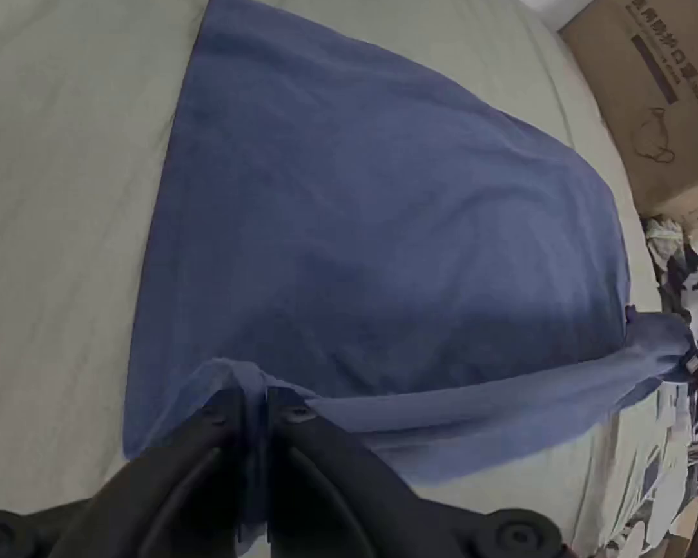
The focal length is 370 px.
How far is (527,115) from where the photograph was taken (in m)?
0.456

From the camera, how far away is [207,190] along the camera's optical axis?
0.198 meters

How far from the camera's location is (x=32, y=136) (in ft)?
0.480

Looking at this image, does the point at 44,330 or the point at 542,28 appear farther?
the point at 542,28

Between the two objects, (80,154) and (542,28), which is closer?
(80,154)

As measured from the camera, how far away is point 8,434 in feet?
0.380

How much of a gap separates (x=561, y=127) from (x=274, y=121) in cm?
52.2

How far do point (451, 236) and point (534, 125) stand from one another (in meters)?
0.304

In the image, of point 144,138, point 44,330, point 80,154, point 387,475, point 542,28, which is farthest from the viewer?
point 542,28

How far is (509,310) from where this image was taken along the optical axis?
0.316 meters

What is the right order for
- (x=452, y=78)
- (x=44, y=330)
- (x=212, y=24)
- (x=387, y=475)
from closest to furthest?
(x=387, y=475), (x=44, y=330), (x=212, y=24), (x=452, y=78)

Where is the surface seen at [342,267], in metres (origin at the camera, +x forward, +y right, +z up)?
(0.234, -0.004, 0.007)

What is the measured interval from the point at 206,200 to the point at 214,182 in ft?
0.046

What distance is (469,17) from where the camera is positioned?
18.94 inches

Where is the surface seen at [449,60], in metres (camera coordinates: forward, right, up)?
(0.386, 0.135, 0.253)

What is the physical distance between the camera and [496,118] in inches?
15.69

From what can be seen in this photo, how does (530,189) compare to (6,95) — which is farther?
(530,189)

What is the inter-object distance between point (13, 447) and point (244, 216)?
185 millimetres

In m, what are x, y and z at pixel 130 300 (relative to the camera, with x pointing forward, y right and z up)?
(0.164, -0.110, -0.013)

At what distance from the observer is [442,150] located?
32.0cm

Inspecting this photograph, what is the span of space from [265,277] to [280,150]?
0.089 metres

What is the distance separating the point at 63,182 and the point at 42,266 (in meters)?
0.051

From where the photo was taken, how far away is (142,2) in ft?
0.662
